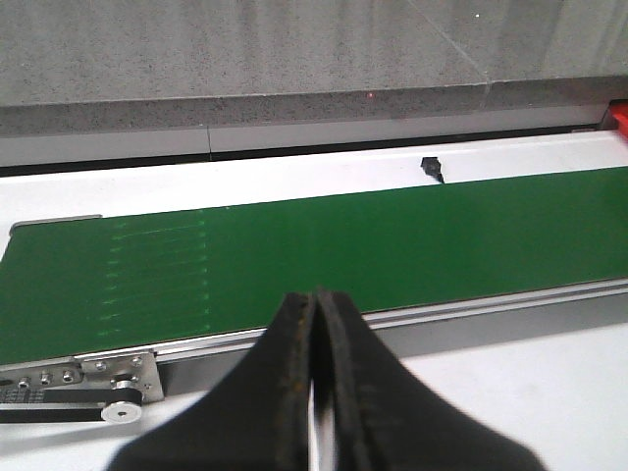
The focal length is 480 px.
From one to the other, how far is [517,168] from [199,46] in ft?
1.565

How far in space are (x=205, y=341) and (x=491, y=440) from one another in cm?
32.0

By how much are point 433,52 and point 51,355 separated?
0.611 meters

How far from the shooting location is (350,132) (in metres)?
0.661

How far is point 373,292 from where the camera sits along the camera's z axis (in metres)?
0.394

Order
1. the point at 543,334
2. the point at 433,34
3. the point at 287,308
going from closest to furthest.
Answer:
the point at 287,308 < the point at 543,334 < the point at 433,34

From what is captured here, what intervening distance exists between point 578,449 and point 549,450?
0.075ft

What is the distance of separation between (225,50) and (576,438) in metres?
0.608

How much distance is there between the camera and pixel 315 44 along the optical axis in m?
0.714

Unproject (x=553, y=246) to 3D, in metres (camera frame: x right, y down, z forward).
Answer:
(0.218, 0.030, 0.441)

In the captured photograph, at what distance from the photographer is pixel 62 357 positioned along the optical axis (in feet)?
1.109

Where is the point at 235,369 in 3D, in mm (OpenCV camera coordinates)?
(-13, 26, 81)

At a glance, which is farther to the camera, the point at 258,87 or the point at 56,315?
the point at 258,87

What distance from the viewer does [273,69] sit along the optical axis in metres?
0.644

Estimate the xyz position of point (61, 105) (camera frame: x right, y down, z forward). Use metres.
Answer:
(-0.292, -0.125, 0.558)

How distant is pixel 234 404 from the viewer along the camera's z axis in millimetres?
69

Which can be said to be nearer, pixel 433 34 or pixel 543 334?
pixel 543 334

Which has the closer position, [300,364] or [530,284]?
[300,364]

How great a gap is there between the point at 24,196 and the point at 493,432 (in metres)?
0.632

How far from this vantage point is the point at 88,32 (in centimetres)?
71.7

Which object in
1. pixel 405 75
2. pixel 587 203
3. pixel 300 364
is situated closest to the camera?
pixel 300 364

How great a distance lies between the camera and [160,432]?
6.2 centimetres

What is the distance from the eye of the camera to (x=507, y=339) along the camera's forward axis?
1.472 feet
